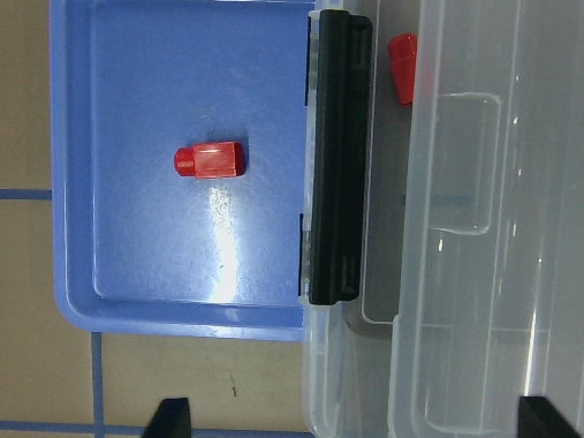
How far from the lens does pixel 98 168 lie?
0.513 meters

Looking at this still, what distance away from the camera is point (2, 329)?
21.49 inches

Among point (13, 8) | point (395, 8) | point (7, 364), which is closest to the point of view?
point (395, 8)

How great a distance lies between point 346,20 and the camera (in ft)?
1.018

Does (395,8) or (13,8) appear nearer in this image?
(395,8)

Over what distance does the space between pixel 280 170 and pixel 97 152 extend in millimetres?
174

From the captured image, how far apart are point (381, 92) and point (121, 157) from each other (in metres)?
0.250

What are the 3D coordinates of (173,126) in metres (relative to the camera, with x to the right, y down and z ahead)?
(-0.110, -0.086, 0.500)

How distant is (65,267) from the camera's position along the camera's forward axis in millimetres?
501

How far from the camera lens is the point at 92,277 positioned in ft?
1.725

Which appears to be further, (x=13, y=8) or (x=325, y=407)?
(x=13, y=8)

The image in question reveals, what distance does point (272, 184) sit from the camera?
1.637 ft

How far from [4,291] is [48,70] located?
0.220 metres

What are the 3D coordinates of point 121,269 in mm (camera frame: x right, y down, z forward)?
(-164, 48, 524)

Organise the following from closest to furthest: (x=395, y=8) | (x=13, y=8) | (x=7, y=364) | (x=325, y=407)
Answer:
(x=325, y=407) < (x=395, y=8) < (x=13, y=8) < (x=7, y=364)

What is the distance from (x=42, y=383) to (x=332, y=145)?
41.4 cm

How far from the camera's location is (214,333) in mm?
498

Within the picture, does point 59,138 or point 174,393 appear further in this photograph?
point 174,393

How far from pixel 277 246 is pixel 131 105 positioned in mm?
188

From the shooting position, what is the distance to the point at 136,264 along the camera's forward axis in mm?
522

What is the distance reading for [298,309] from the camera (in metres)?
0.512

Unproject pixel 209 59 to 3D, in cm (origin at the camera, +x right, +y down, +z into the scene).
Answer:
(-7.6, -14.6, 48.8)

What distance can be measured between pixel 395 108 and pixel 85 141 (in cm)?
28.9
